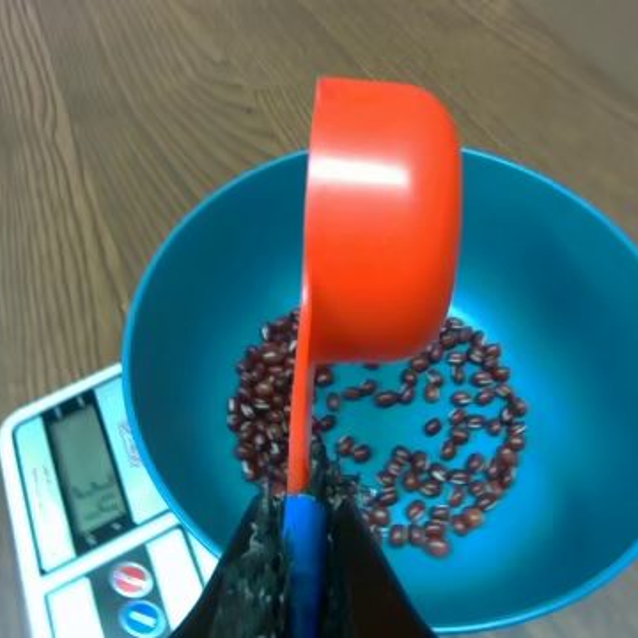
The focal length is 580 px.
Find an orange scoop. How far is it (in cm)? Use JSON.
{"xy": [383, 171], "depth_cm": 10.1}
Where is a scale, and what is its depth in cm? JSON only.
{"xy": [116, 566], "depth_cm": 21.2}
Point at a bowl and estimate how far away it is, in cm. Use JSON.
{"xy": [560, 289], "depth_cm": 21.4}
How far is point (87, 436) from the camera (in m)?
0.240
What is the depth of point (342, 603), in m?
0.062
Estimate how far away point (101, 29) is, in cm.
45.8
